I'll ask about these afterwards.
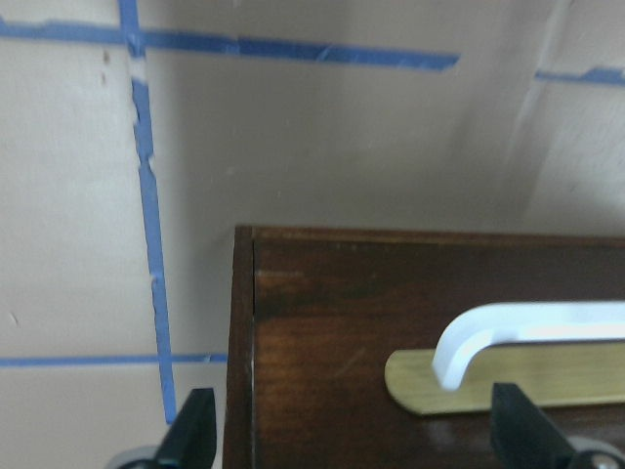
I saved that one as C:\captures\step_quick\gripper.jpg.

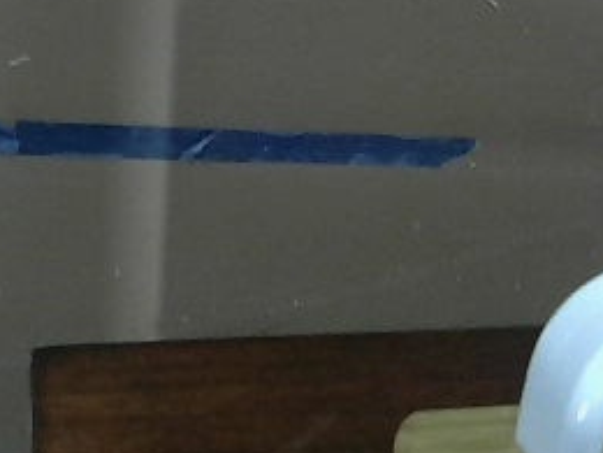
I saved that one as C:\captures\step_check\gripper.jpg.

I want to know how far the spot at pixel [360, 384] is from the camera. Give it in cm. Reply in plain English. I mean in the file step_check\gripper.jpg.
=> Depth: 19.7 cm.
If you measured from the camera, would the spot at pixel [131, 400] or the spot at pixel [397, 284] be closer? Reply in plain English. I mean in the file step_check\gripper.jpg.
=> The spot at pixel [131, 400] is closest.
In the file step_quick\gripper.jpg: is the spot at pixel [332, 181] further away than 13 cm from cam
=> yes
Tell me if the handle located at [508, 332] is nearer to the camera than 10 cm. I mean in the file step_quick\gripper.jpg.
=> no
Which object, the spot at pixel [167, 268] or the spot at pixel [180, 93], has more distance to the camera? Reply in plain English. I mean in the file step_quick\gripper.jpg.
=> The spot at pixel [167, 268] is more distant.
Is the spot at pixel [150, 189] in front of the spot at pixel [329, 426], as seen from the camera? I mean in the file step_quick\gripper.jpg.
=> no
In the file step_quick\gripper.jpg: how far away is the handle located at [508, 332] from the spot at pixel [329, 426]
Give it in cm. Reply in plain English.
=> approx 8.9 cm
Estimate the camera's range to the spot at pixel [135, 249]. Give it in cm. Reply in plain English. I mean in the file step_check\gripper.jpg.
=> It's 30.3 cm away.
